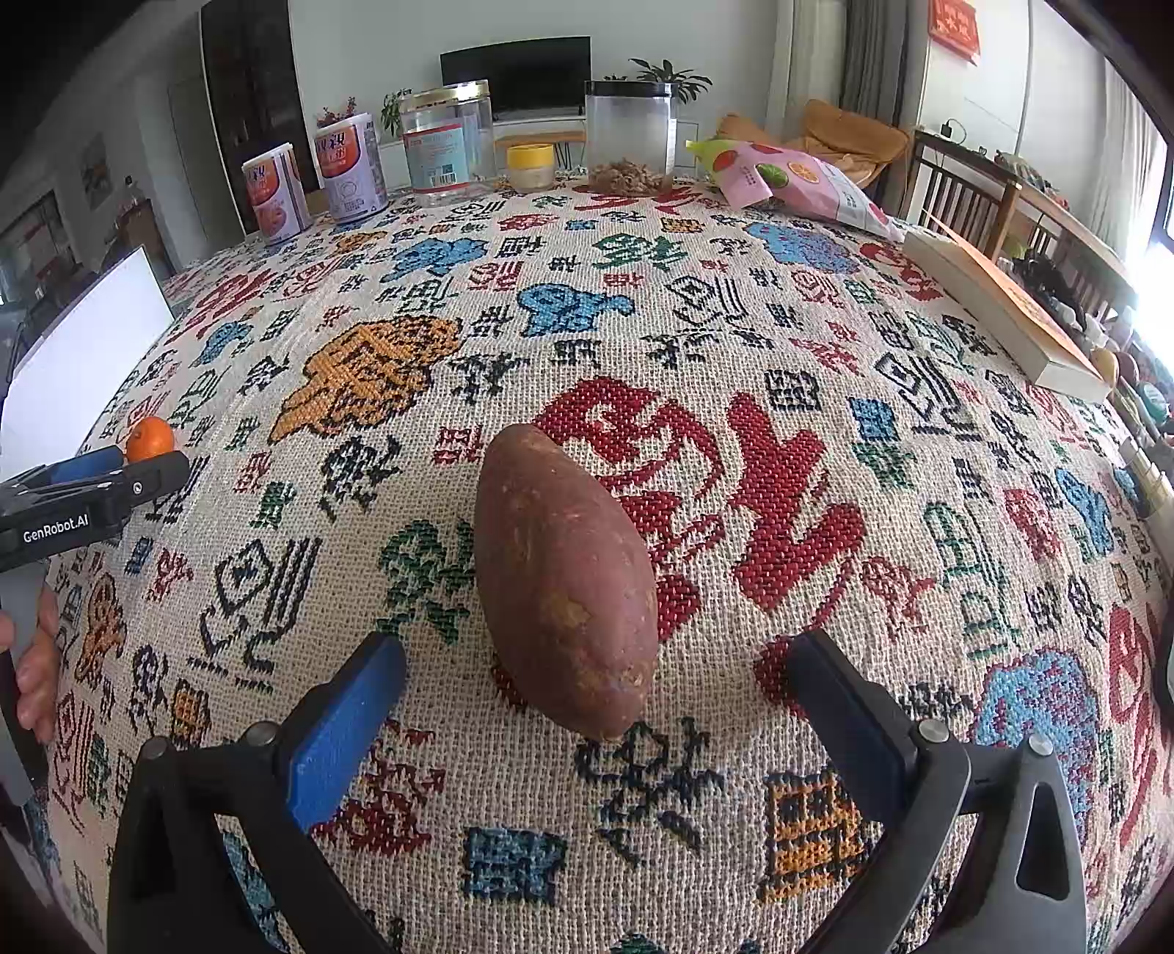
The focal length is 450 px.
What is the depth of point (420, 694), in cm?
10.2
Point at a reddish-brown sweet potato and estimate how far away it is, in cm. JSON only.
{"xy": [564, 571], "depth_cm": 8.5}
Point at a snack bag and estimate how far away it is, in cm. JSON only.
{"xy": [748, 173], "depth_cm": 28.5}
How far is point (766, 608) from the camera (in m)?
0.12
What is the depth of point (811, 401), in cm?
16.4
